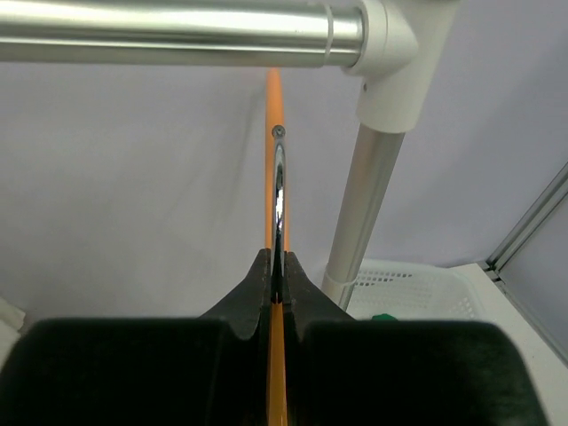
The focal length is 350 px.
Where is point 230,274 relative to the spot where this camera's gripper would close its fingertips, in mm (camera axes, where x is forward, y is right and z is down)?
(404, -86, 74)

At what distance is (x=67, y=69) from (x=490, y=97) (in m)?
0.489

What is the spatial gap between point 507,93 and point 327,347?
1.812 ft

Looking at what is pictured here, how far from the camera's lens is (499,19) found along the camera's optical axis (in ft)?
1.250

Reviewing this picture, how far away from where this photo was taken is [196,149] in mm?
377

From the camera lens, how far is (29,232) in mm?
385

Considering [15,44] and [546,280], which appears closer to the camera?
[15,44]

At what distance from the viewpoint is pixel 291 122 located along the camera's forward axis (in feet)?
1.279

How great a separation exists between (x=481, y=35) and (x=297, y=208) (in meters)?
0.301

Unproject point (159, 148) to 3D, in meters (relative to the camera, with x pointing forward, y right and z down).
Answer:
(0.362, -0.132, -0.071)

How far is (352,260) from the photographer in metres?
0.205

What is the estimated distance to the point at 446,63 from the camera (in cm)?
40.0

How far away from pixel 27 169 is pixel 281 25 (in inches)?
13.38

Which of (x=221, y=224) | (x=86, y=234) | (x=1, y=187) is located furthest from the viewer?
(x=221, y=224)

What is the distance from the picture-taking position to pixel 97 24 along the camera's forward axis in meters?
0.093

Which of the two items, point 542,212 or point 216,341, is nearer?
point 216,341

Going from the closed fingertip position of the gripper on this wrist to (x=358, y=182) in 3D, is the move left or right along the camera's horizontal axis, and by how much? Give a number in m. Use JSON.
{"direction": "right", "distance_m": 0.037}

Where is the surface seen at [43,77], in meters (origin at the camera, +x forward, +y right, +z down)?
(0.285, -0.201, -0.115)

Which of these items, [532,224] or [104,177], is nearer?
[104,177]

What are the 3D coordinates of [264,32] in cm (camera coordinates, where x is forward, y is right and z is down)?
(10.5, -0.6, -5.6)

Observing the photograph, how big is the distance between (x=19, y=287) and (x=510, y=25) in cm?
67.6

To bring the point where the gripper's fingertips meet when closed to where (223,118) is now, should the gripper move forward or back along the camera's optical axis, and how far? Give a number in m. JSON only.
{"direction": "forward", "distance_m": 0.211}

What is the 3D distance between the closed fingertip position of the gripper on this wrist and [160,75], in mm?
246

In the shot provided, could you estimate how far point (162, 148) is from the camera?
0.363 metres

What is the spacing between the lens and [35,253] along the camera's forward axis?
1.338 ft

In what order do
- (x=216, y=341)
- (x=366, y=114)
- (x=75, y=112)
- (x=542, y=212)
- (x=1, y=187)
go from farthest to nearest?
(x=542, y=212) > (x=1, y=187) > (x=75, y=112) > (x=366, y=114) > (x=216, y=341)

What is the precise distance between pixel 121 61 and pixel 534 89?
1.834 feet
